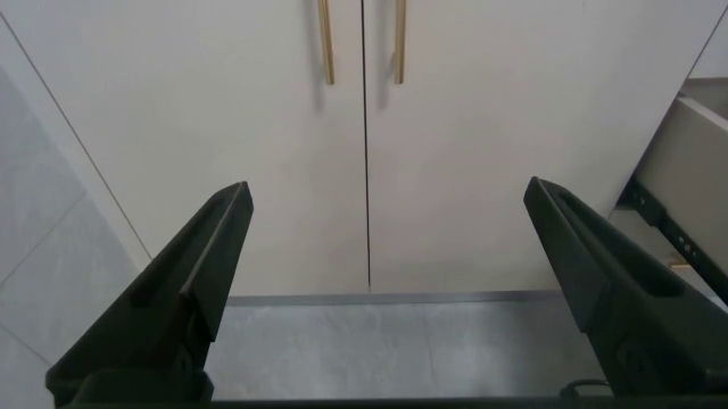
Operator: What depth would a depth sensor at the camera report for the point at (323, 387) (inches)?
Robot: 30.1 inches
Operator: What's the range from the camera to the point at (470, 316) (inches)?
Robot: 34.4 inches
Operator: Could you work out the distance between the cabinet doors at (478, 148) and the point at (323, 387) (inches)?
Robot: 22.5 inches
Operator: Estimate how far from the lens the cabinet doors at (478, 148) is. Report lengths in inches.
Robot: 21.4 inches
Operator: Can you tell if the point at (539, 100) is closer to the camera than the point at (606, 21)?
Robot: no
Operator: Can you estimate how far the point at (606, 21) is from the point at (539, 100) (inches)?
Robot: 4.4 inches
